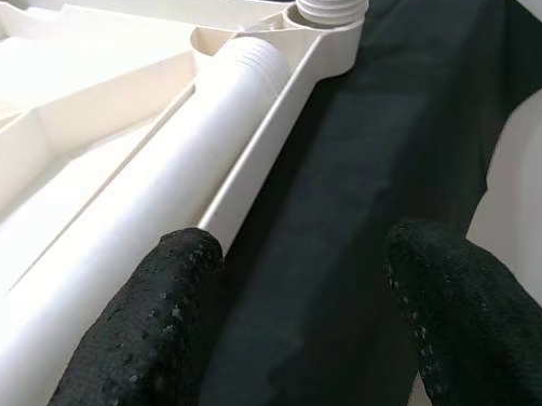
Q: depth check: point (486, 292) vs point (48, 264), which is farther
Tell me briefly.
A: That would be point (48, 264).
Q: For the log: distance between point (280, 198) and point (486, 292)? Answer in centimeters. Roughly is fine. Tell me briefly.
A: I get 14 cm.
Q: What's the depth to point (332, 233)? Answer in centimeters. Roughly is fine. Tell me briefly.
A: Its depth is about 19 cm.
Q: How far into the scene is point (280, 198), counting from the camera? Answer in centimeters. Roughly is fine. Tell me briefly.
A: Roughly 20 cm.
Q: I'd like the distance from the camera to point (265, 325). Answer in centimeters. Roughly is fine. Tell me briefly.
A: It's roughly 16 cm from the lens.
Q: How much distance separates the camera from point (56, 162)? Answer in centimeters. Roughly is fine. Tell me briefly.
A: Somewhere near 23 cm.
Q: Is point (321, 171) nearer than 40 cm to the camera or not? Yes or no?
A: Yes.
